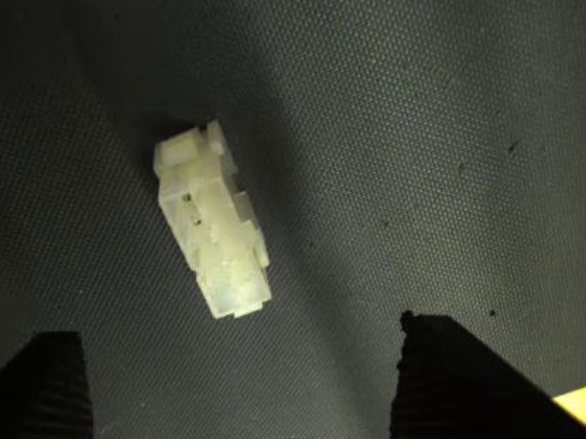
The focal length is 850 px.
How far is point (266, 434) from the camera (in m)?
0.199
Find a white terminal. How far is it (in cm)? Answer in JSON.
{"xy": [212, 222], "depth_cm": 15.7}
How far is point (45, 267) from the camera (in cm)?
16.9
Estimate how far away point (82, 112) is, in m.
0.154
